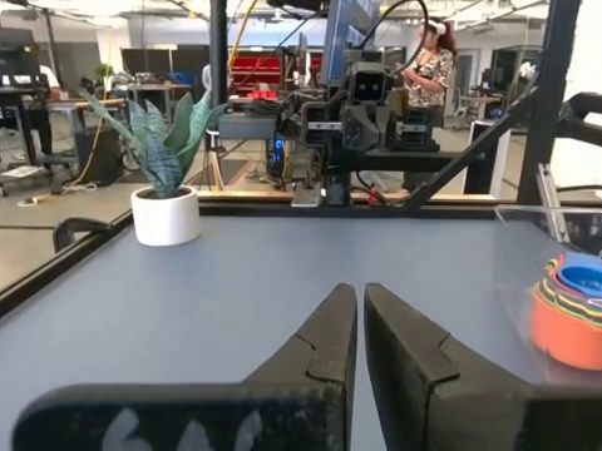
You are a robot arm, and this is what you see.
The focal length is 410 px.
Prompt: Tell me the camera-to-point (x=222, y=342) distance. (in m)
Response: Close to 0.393 m.

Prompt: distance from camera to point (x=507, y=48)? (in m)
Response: Roughly 4.110 m.

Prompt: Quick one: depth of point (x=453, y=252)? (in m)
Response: It's roughly 0.595 m from the lens.

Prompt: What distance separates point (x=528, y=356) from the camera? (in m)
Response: I'd estimate 0.362 m.

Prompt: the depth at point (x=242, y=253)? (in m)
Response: It's 0.596 m away.

